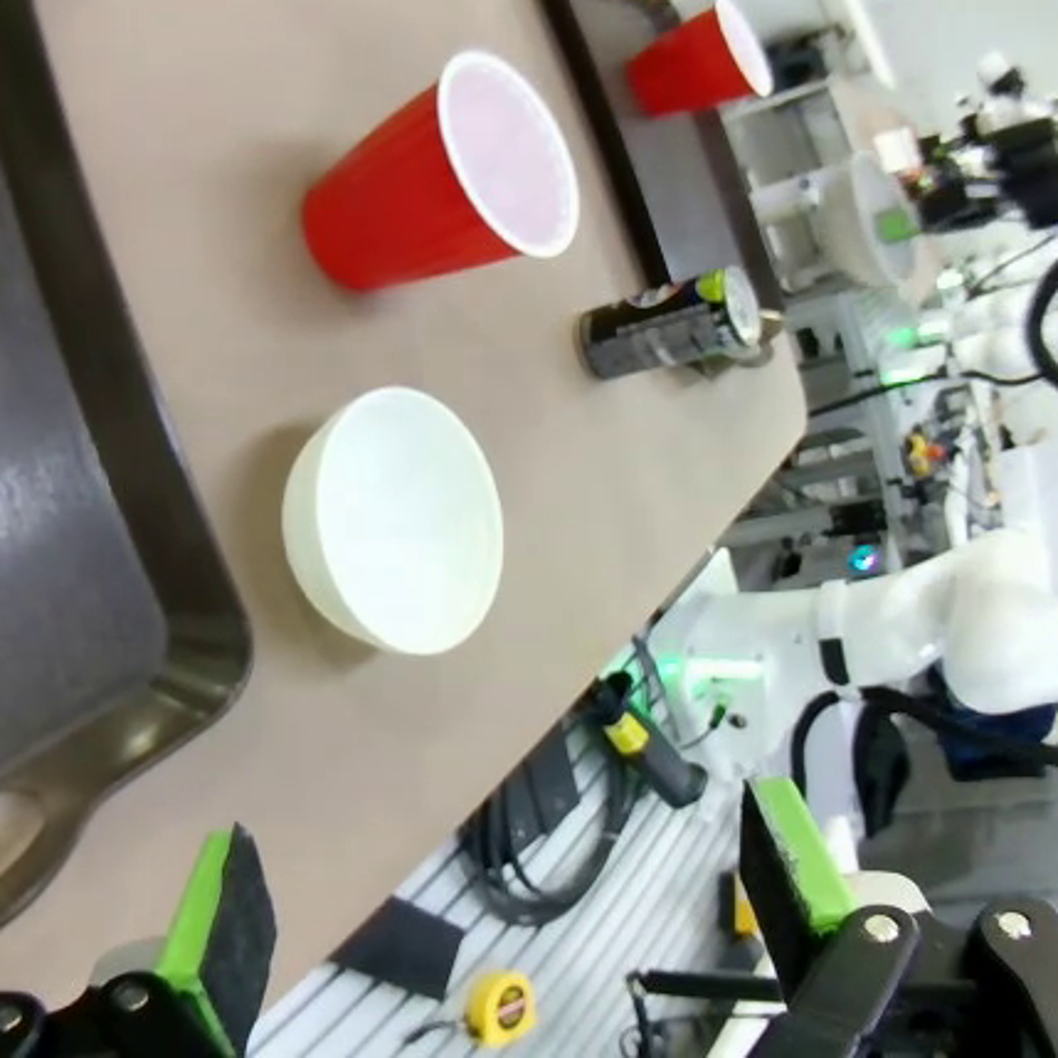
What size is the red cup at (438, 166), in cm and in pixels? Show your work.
Real size ~ 12.3 cm
Edge pixels: (311, 190), (566, 144)
Size in the image = sqrt((566 - 311)**2 + (190 - 144)**2) = 259 px
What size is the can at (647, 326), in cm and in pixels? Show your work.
Real size ~ 12.3 cm
Edge pixels: (577, 336), (757, 311)
Size in the image = sqrt((757 - 577)**2 + (336 - 311)**2) = 182 px
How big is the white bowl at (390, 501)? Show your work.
Real size ~ 10.8 cm
Edge pixels: (393, 388), (393, 649)
Size in the image = 649 - 388 = 261 px
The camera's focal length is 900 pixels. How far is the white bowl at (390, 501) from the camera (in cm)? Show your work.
Depth = focal length * real size / size in the image = 900 * 10.8 / 261 = 37.2 cm
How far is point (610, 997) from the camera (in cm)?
74.0
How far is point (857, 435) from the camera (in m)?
2.31
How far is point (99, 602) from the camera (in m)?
0.30
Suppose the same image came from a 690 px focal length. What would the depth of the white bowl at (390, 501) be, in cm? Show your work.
Depth = focal length * real size / size in the image = 690 * 10.8 / 261 = 28.6 cm
